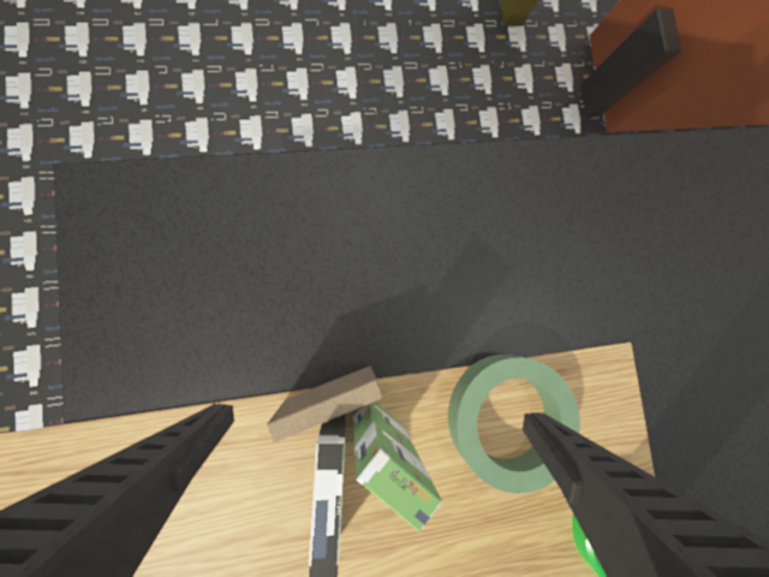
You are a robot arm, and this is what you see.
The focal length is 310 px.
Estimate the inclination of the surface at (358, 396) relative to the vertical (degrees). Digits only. 89
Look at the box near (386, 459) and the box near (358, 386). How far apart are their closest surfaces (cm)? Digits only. 0.8
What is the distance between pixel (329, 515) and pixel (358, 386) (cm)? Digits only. 7.6
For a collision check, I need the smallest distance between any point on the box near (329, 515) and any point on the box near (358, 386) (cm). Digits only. 0.4
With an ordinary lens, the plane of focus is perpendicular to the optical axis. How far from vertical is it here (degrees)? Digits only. 81
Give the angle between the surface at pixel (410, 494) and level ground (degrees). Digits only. 0
